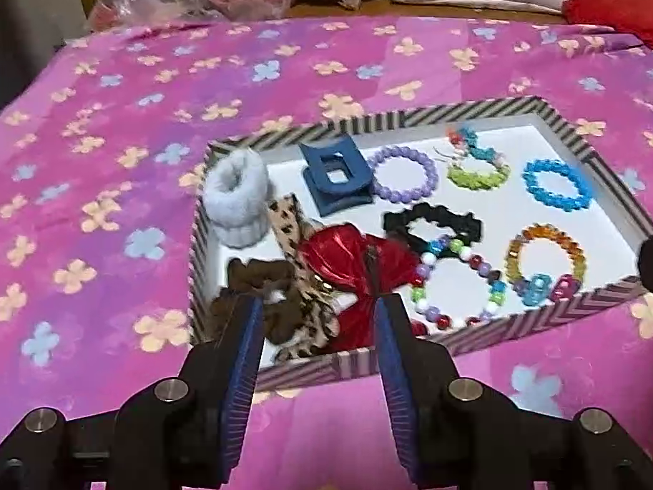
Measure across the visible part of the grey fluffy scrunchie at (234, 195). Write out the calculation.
True size: about 4.7 cm
Edges: (202, 198), (267, 198)
Size in the image = 267 - 202 = 65 px
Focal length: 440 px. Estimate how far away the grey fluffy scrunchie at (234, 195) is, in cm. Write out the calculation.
Distance from the camera = focal length * true size / size in the image = 440 * 4.7 / 65 = 31.8 cm
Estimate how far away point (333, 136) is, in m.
0.401
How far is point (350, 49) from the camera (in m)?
0.609
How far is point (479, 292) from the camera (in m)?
0.282
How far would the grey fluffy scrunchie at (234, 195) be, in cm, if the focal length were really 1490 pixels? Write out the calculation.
Distance from the camera = focal length * true size / size in the image = 1490 * 4.7 / 65 = 107.7 cm
